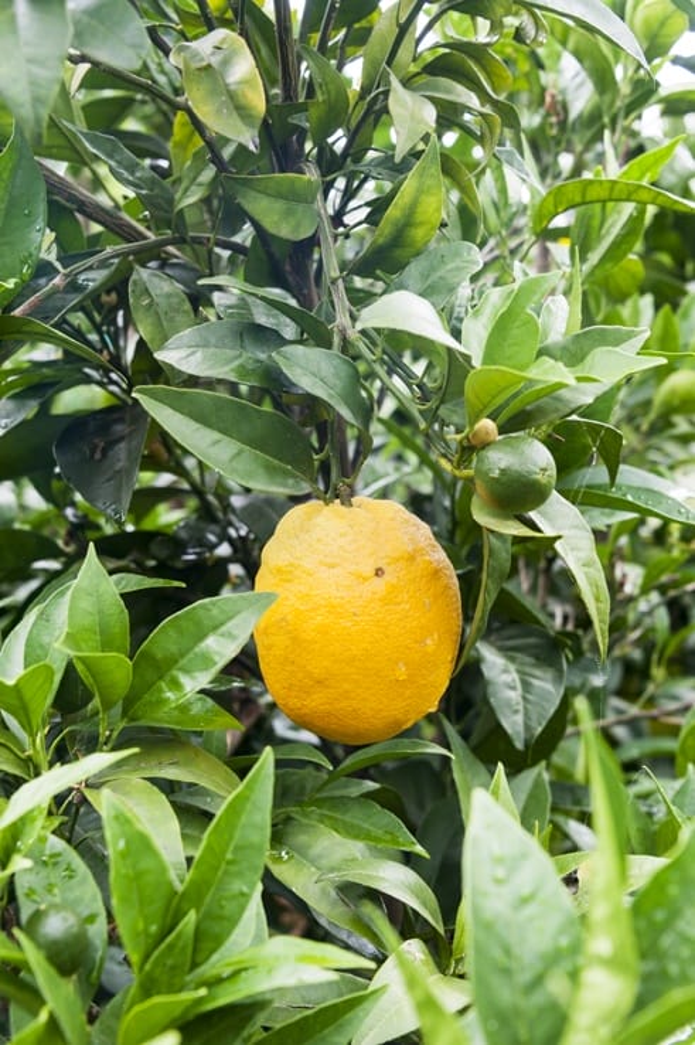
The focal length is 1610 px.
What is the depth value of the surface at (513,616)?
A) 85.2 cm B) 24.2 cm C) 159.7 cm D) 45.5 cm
A

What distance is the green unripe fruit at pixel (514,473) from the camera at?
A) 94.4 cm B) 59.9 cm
B

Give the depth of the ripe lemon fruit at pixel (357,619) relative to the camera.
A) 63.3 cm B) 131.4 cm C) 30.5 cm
A

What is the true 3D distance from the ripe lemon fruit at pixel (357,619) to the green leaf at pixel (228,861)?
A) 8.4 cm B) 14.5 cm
B

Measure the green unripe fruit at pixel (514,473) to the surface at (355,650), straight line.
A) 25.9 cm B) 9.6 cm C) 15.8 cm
B

